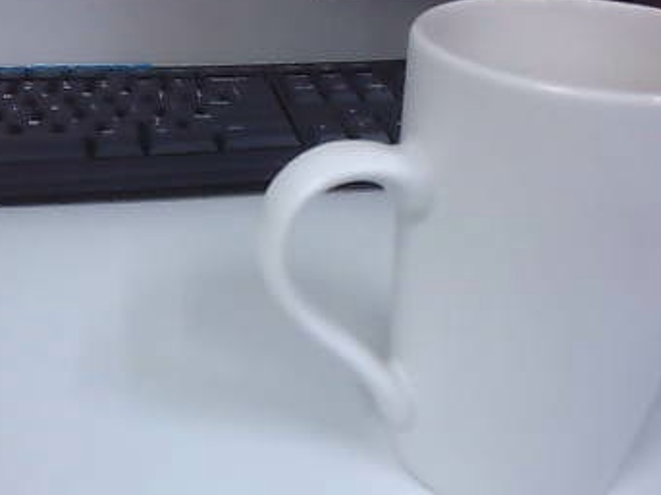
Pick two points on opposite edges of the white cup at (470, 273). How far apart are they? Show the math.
Real size ≈ 13.1 cm
Opposite edges: (395, 439), (595, 1)
Size in the image = √((595 − 395)² + (439 − 1)²) = 482 px
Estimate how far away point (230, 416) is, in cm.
27.5
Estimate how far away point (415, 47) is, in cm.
20.4
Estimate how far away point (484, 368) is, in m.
0.219
